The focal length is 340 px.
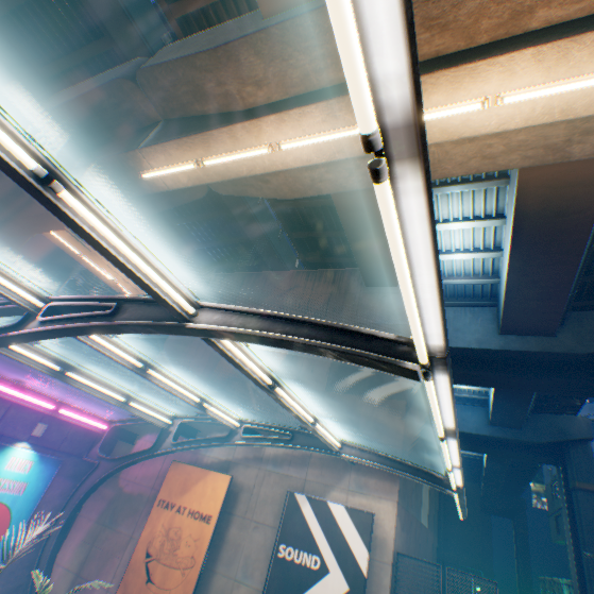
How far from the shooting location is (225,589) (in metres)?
10.6

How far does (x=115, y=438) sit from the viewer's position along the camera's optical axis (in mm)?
15259

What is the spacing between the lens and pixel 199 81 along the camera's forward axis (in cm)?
866

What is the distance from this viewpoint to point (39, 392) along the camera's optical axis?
501 inches

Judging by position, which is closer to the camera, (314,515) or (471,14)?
(471,14)

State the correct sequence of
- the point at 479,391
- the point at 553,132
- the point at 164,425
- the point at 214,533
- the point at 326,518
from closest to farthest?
the point at 553,132
the point at 326,518
the point at 214,533
the point at 164,425
the point at 479,391

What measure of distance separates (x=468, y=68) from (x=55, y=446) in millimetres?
17080

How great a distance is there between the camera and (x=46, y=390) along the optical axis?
1291 centimetres

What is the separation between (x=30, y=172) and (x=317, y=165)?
7.51 meters

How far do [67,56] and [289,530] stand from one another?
54.6 feet

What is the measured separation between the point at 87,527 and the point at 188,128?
14835 millimetres

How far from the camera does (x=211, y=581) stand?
35.5ft

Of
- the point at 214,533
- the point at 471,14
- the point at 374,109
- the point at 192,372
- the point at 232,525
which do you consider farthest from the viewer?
the point at 192,372

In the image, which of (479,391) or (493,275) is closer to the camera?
(493,275)

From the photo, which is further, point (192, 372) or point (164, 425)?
point (192, 372)

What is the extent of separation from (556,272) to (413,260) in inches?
488

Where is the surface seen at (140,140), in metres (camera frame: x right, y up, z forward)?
(-4.72, 4.76, 10.40)

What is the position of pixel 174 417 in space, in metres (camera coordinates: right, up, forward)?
(-4.43, -4.36, 12.81)

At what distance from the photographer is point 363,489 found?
1060cm

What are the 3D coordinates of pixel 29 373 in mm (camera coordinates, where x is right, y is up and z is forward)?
(-9314, -2643, 12428)

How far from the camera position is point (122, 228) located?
646 inches

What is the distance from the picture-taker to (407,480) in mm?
11791

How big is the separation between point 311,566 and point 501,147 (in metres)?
11.7
